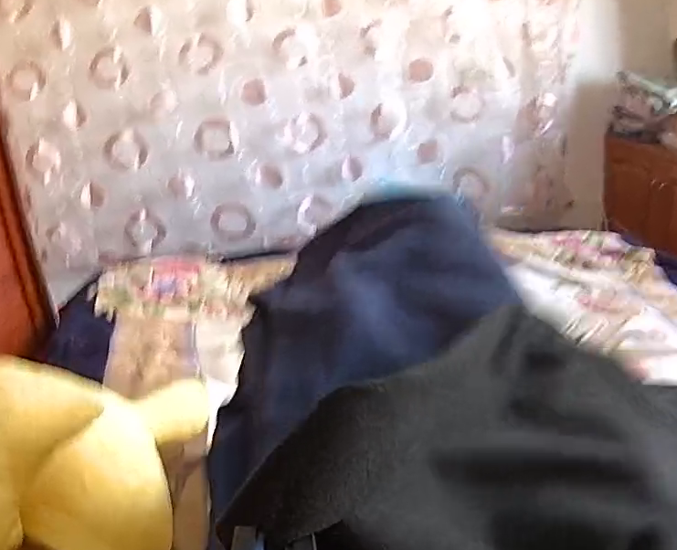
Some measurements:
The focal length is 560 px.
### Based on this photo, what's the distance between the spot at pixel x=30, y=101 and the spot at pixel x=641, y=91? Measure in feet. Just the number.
7.2

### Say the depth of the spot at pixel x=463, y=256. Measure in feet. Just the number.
1.0

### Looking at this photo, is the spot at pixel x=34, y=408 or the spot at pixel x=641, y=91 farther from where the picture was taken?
spot at pixel x=641, y=91

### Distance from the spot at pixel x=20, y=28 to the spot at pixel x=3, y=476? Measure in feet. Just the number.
6.2

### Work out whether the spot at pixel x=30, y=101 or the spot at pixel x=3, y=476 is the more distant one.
spot at pixel x=30, y=101

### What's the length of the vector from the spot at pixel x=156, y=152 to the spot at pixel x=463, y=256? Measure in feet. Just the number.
5.8

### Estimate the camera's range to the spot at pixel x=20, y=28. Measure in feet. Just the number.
5.4

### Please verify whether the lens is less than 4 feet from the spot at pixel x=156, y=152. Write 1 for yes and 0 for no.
0

